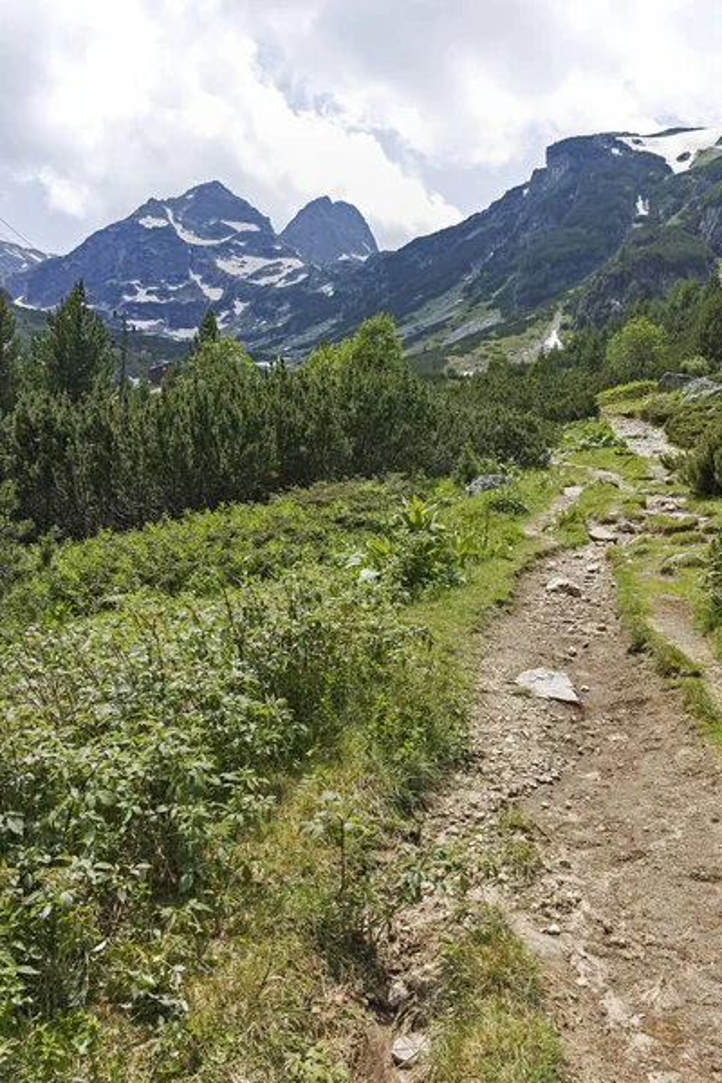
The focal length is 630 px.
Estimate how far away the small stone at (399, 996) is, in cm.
394.1
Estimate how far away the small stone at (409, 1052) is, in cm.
355.3
